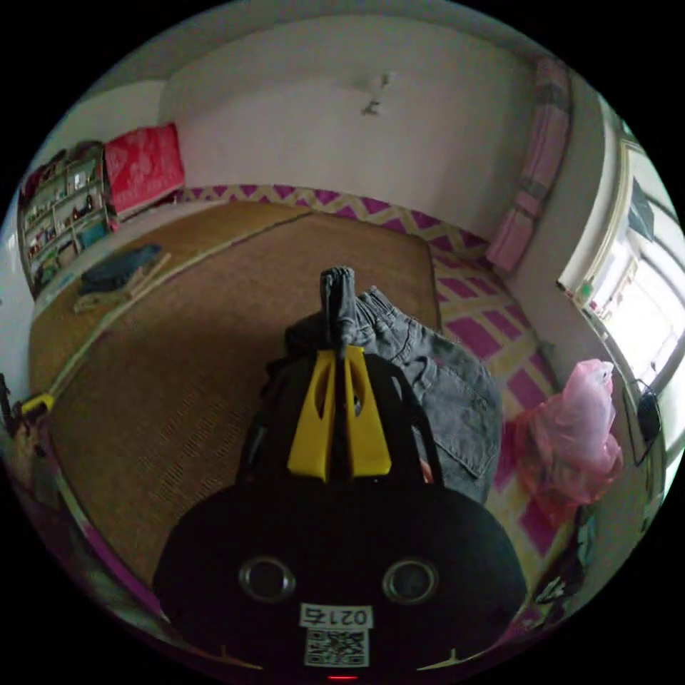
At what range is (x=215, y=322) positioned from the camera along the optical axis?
0.54 m

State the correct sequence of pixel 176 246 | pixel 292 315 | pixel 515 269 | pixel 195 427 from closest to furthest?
pixel 195 427 < pixel 292 315 < pixel 176 246 < pixel 515 269

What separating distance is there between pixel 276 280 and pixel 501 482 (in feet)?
3.23

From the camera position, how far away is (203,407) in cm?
36.4

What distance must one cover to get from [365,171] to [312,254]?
4.218 ft

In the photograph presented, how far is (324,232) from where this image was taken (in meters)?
1.23

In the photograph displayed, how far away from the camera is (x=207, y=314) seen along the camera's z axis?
55.7 cm

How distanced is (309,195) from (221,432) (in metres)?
2.17

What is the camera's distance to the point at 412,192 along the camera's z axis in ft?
4.74

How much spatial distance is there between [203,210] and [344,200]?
1472mm

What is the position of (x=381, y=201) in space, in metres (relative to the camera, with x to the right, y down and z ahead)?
(0.338, -1.352, 1.568)

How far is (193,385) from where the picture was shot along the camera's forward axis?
39.2cm

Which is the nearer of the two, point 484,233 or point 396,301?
point 396,301

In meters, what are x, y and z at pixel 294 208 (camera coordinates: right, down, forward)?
(-0.483, -1.325, 1.627)

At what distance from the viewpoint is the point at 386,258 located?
43.06 inches

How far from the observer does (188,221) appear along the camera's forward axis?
1212 millimetres

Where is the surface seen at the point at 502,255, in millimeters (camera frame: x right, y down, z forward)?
(1239, -719, 1194)

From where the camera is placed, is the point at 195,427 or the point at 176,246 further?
the point at 176,246

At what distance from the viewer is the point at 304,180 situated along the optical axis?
1.60 m

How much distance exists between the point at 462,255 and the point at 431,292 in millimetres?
1154

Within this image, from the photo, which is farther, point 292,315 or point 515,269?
point 515,269

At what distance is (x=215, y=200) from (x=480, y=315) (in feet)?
9.99

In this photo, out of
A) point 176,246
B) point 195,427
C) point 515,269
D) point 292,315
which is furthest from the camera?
point 515,269
